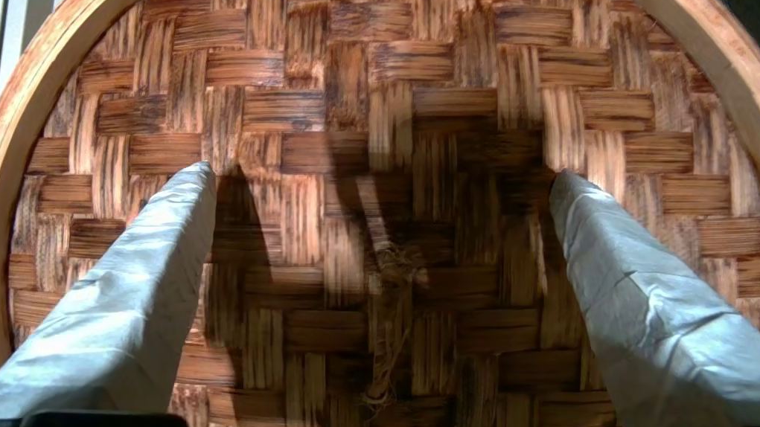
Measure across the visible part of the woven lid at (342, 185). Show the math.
True size ≈ 22.9 cm
Endpoints: (21, 185), (757, 185)
Size in the image = 757 - 21 = 736 px
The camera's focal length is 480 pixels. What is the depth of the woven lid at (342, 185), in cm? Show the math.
Depth = focal length * true size / size in the image = 480 * 22.9 / 736 = 14.9 cm
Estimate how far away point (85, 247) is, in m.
0.150
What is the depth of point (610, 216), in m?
0.102
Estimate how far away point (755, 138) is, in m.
0.139
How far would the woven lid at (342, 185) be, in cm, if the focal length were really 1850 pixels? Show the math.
Depth = focal length * true size / size in the image = 1850 * 22.9 / 736 = 57.6 cm
